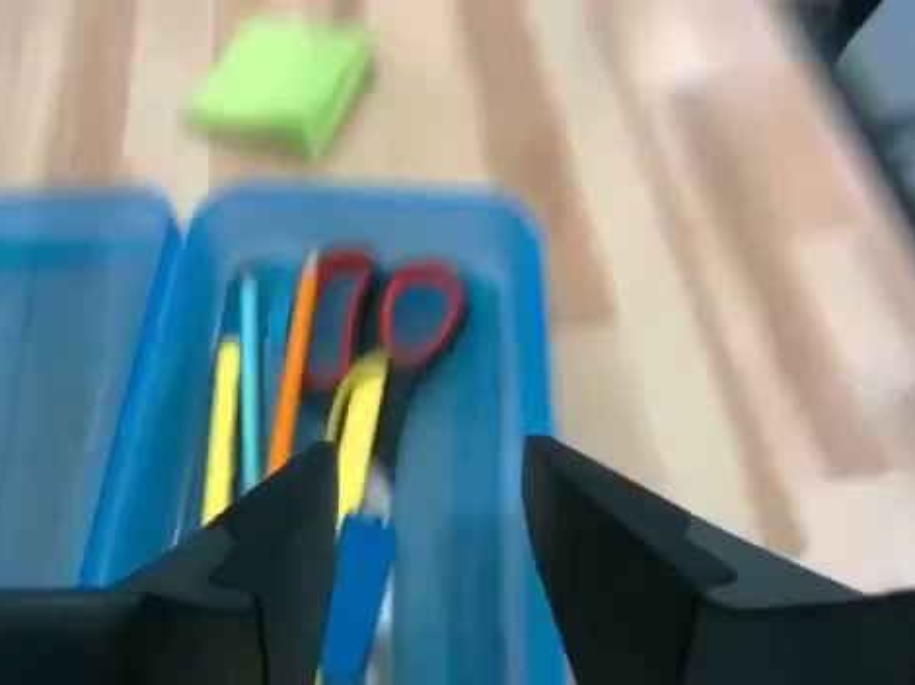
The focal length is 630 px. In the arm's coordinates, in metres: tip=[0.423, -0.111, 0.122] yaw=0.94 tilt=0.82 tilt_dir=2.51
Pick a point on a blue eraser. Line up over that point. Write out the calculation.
Blue eraser: pixel (366, 536)
Spot straight below the gripper: (403, 574)
Error right in the picture ≈ -0.013 m
Error up in the picture ≈ 0.011 m
Picture right, in the arm's axes = (cos(yaw), sin(yaw)) = (cos(0.94), sin(0.94)) = (0.590, 0.808)
Picture up, in the arm's axes = (-sin(yaw), cos(yaw)) = (-0.808, 0.590)
Move = error right * picture right + error up * picture up = -0.013 * (0.590, 0.808) + 0.011 * (-0.808, 0.590) = (-0.017, -0.004) m
Target = tip + move = (0.423, -0.111) + (-0.017, -0.004) = (0.406, -0.115) m
Length of the move = sqrt((-0.017)^2 + (-0.004)^2) = 0.017 m
Lined up before the move (within 0.02 m)? 0.017 < 0.02, so yes
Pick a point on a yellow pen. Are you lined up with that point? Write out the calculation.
Yellow pen: pixel (219, 469)
Spot straight below the gripper: (403, 574)
Error right in the picture ≈ -0.067 m
Error up in the picture ≈ 0.035 m
Picture right, in the arm's axes = (cos(yaw), sin(yaw)) = (cos(0.94), sin(0.94)) = (0.590, 0.808)
Picture up, in the arm's axes = (-sin(yaw), cos(yaw)) = (-0.808, 0.590)
Move = error right * picture right + error up * picture up = -0.067 * (0.590, 0.808) + 0.035 * (-0.808, 0.590) = (-0.068, -0.033) m
Target = tip + move = (0.423, -0.111) + (-0.068, -0.033) = (0.355, -0.144) m
Length of the move = sqrt((-0.068)^2 + (-0.033)^2) = 0.076 m
Lined up (within 0.02 m)? 0.076 >= 0.02, so no
